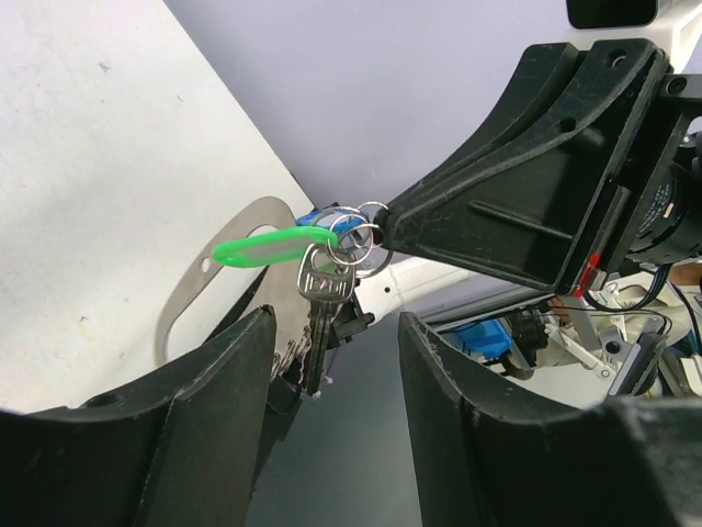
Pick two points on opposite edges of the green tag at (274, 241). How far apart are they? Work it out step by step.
Actual span ≈ 1.1 cm
Edge pixels: (272, 231), (278, 261)
Span in the image = √((278 − 272)² + (261 − 231)²) = 31 px
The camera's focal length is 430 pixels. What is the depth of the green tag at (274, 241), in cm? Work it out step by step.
Distance from the camera = focal length × actual span ÷ span in the image = 430 × 1.1 ÷ 31 = 15.3 cm
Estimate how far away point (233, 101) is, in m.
0.679
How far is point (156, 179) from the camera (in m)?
0.521
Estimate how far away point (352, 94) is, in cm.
67.8
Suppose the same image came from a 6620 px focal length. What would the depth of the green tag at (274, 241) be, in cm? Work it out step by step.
Distance from the camera = focal length × actual span ÷ span in the image = 6620 × 1.1 ÷ 31 = 234.9 cm
